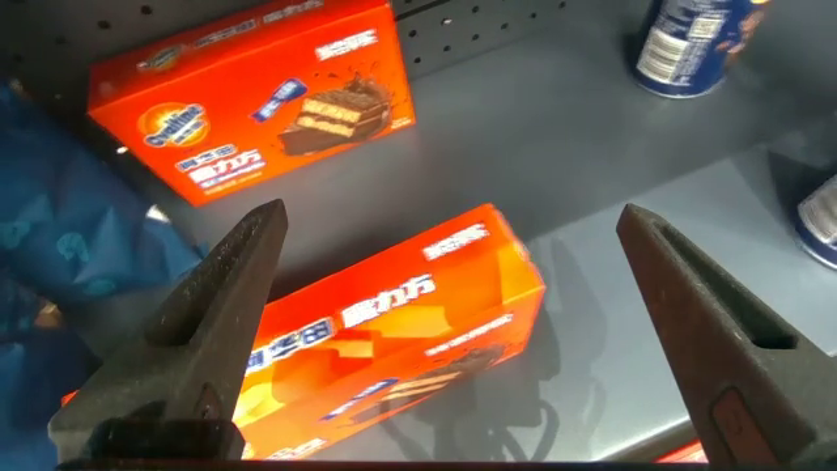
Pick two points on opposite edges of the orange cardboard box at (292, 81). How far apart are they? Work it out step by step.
True span ≈ 17.0 cm
Edge pixels: (122, 143), (398, 43)
Span in the image = sqrt((398 - 122)^2 + (143 - 43)^2) = 294 px
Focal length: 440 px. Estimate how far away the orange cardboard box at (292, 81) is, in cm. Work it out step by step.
Distance from the camera = focal length * true span / span in the image = 440 * 17.0 / 294 = 25.4 cm
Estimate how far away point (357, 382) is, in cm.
15.4
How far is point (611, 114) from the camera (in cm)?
30.2
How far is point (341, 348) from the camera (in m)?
0.144
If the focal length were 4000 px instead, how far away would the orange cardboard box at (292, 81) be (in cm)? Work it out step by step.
Distance from the camera = focal length * true span / span in the image = 4000 * 17.0 / 294 = 231.3 cm
